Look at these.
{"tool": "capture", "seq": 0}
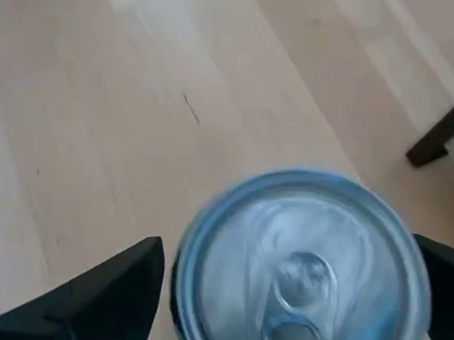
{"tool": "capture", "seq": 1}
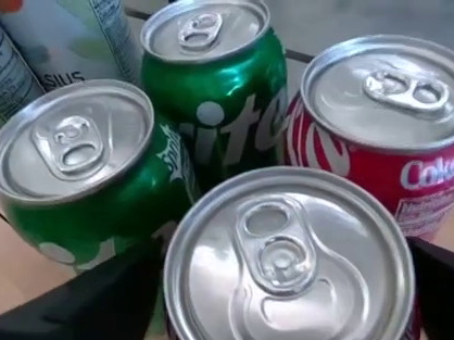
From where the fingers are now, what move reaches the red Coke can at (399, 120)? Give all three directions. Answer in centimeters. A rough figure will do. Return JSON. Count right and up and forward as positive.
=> {"right_cm": 3, "up_cm": 4, "forward_cm": 1}
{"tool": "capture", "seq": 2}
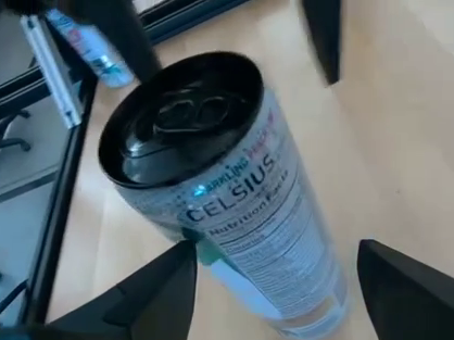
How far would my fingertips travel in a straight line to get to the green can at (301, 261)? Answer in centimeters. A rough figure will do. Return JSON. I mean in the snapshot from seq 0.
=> {"result_cm": 3}
